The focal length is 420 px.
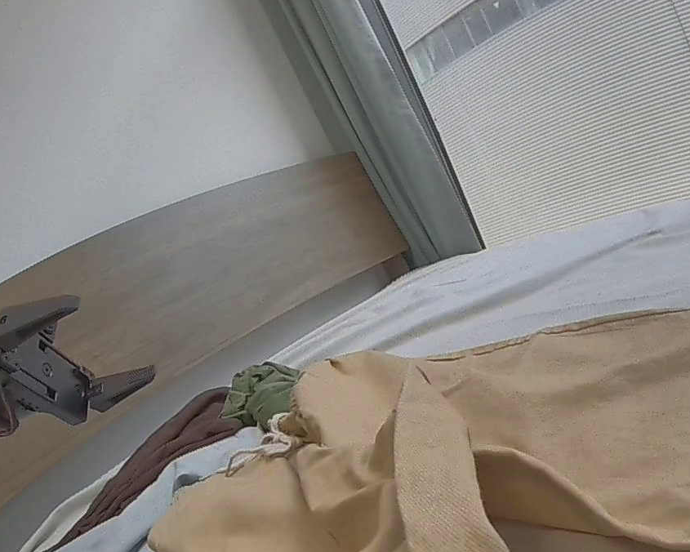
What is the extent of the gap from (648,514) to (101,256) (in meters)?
1.158

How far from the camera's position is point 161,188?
1.190 metres

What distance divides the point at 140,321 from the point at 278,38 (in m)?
1.108

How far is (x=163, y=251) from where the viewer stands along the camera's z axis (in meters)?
1.104

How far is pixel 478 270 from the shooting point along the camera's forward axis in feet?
3.049

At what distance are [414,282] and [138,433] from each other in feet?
2.610

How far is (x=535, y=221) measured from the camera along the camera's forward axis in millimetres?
1197

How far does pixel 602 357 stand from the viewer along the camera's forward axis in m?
0.262

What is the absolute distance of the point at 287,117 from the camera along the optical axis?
148.1 centimetres

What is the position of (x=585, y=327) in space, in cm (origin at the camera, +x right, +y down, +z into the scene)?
(20.8, 3.7, 33.1)

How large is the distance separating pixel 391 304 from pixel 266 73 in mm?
967

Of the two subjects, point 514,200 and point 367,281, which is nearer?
point 514,200

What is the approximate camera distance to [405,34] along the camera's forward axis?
141.1cm

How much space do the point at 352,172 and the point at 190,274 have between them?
64.2cm

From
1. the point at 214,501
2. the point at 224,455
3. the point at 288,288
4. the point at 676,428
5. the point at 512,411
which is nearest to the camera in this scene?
the point at 676,428

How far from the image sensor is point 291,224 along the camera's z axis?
131.1 cm

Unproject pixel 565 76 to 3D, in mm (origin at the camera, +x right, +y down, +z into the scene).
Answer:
(534, -563, 1019)

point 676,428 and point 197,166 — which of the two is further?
point 197,166

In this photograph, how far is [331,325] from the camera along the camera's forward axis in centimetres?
112.3

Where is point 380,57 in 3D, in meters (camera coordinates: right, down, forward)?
(0.078, -0.679, 1.320)

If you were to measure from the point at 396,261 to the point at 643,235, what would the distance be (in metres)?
0.997

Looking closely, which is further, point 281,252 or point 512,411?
point 281,252

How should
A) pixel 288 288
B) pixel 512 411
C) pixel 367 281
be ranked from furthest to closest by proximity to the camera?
pixel 367 281
pixel 288 288
pixel 512 411
